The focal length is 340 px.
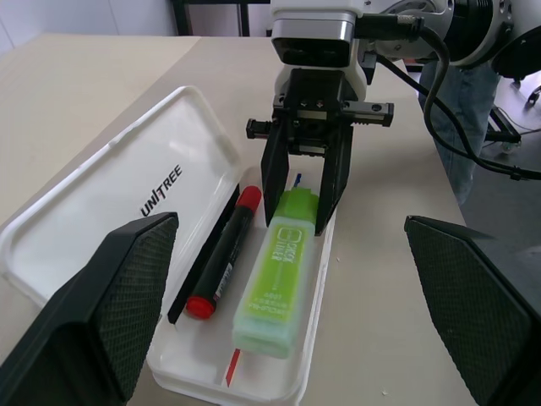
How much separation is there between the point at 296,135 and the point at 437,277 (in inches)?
6.24

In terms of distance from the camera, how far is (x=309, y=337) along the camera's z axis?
0.189 meters

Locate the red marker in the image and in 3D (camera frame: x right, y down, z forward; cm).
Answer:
[221, 253], at (-3.5, 3.5, 24.0)

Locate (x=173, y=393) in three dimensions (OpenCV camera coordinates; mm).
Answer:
(-53, 105, 183)

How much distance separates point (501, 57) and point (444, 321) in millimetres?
289

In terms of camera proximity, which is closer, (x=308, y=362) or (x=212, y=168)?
(x=308, y=362)

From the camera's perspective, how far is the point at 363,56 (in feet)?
0.803

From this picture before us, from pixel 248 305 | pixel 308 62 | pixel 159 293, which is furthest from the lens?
pixel 308 62

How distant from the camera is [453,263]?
76 mm

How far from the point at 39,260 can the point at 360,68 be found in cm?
22.1

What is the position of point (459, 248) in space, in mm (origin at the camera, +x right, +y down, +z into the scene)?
(42, 10, 73)

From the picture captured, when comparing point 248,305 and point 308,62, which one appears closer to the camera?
point 248,305

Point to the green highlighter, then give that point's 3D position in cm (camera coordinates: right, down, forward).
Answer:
[278, 272], at (0.5, 3.6, 17.6)

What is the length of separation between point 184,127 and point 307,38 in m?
0.122

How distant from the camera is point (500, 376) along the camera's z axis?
0.201 ft

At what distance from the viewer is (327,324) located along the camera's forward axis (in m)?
0.208

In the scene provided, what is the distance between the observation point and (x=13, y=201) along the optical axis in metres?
0.318

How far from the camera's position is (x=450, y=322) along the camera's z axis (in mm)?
78

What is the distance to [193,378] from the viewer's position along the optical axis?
0.614 ft
